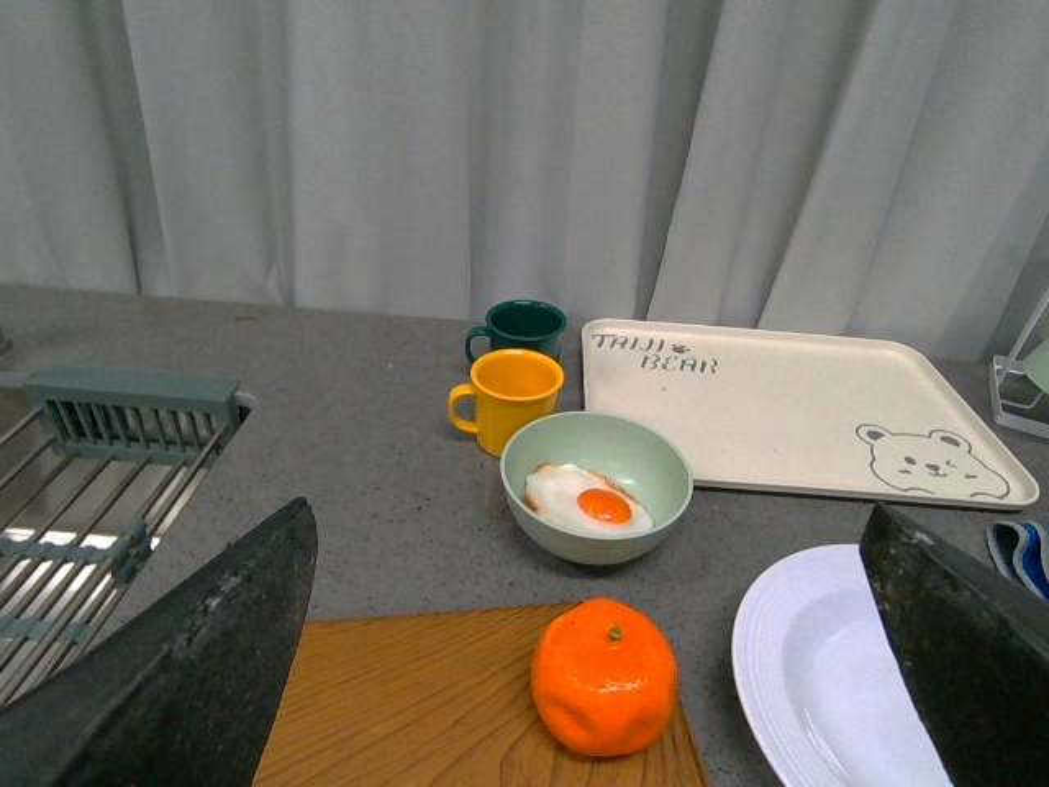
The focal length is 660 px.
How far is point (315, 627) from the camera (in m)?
0.393
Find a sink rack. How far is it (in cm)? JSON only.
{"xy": [110, 450], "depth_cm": 63.9}
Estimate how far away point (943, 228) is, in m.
0.663
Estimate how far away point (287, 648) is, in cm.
9.1
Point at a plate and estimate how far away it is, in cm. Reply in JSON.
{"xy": [828, 709], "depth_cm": 37.5}
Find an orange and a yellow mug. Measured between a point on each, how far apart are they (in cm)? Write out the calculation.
Orange: at (602, 659), depth ≈ 32.0 cm
Yellow mug: at (515, 384), depth ≈ 57.3 cm
Difference across the image ≈ 14.9 cm
Depth difference = 57.3 − 32.0 = 25.3 cm
Straight-line distance = √(difference across the image² + depth difference²) = √(14.9² + 25.3²) = 29.4 cm
